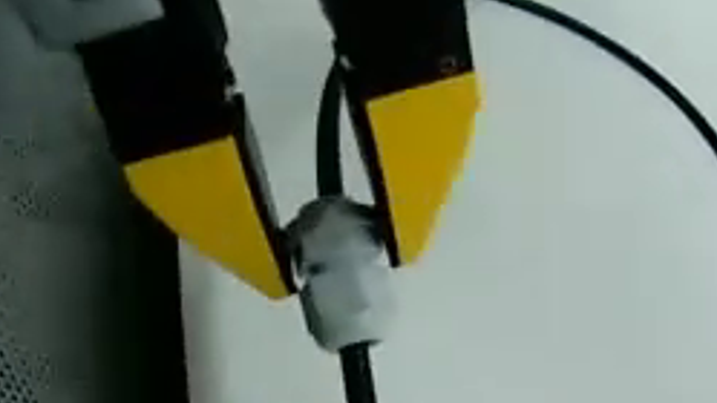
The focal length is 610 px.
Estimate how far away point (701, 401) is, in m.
0.232
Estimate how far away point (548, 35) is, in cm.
32.4
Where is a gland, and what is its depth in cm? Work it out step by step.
Position in the image: (338, 269)
Endpoints: (322, 200), (361, 345)
Size in the image = sqrt((361 - 322)^2 + (345 - 200)^2) = 150 px
Actual size: about 3.2 cm
Distance from the camera = focal length * actual size / size in the image = 610 * 3.2 / 150 = 13.0 cm
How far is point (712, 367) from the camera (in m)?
0.242
